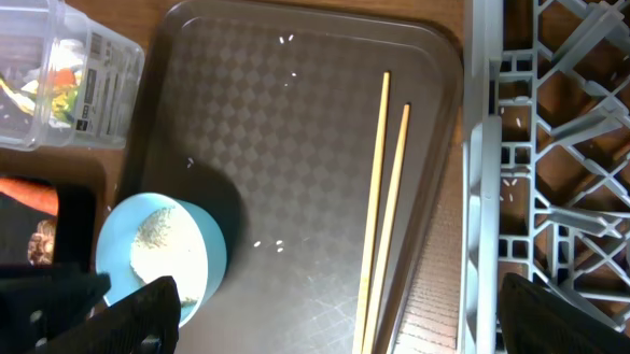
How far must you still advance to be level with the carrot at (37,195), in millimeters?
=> 252 mm
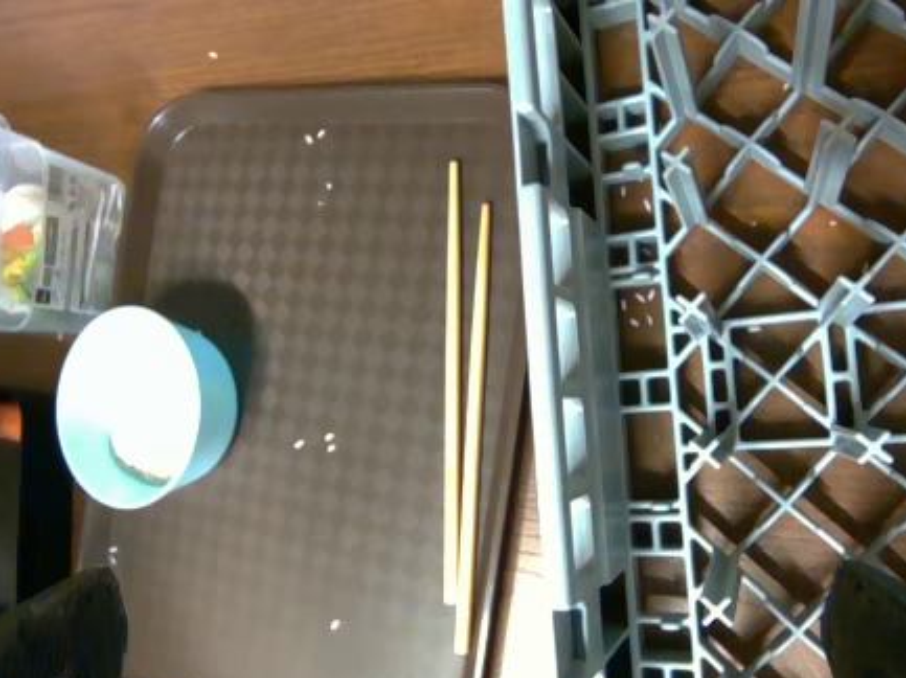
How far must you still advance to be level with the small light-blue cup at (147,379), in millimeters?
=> 324 mm
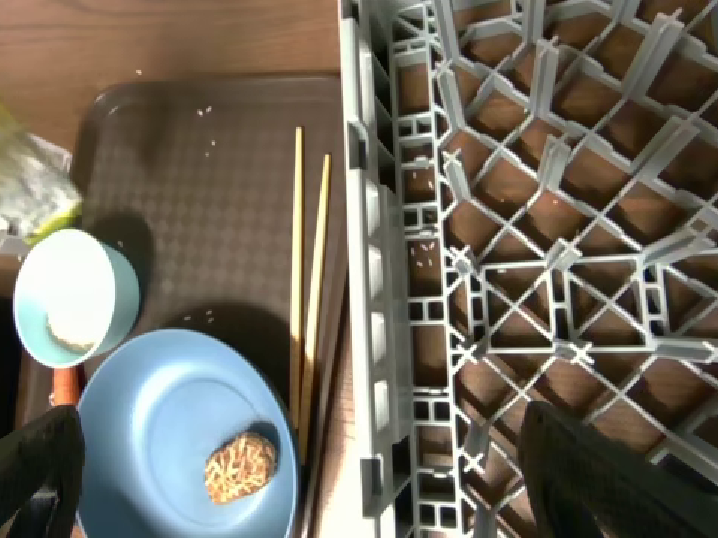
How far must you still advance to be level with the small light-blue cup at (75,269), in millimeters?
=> 333 mm
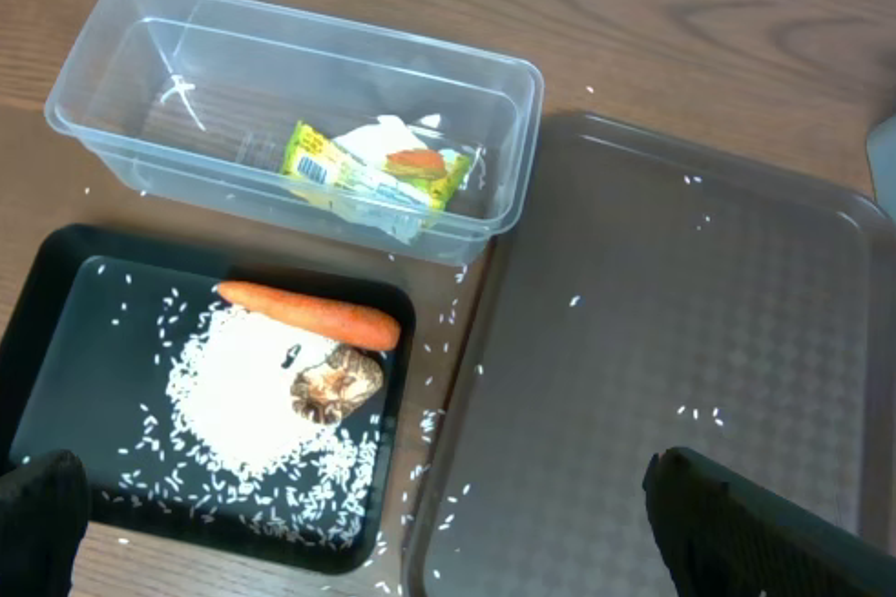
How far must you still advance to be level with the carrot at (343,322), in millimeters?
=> 284 mm
